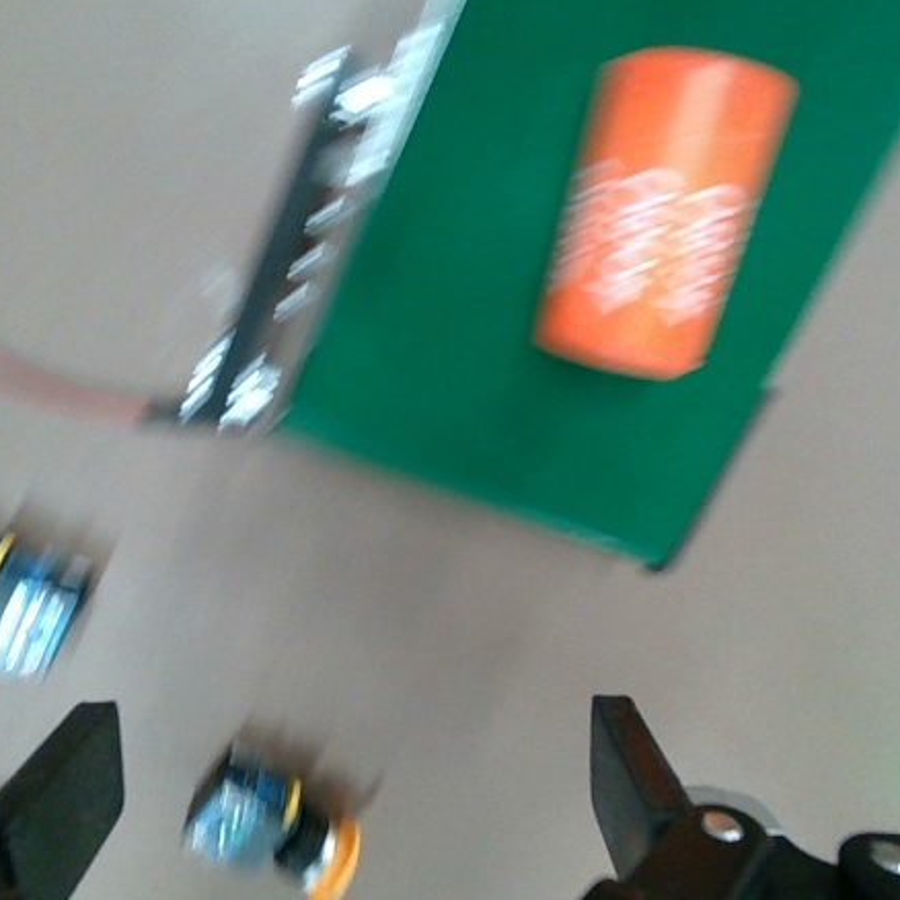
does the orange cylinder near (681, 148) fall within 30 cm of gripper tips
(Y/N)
Y

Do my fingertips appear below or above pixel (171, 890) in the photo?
above

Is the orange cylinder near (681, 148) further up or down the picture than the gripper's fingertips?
up

